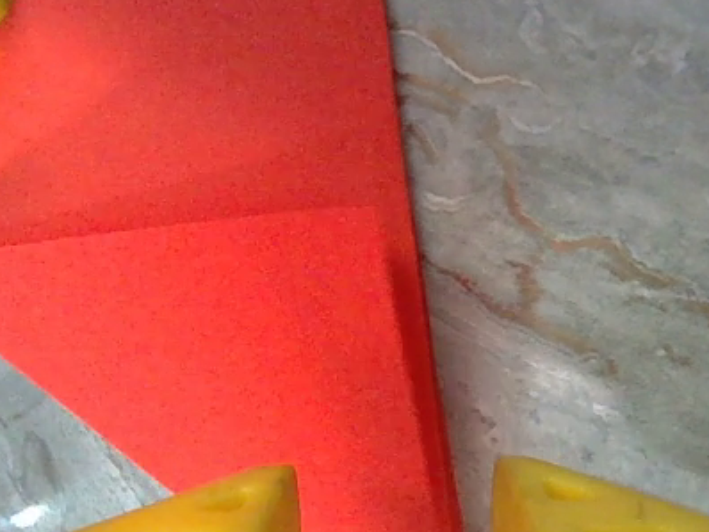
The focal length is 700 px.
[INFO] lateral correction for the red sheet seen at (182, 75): Left
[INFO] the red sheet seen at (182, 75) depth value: 133mm
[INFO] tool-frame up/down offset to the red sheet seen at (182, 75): Up by 42mm
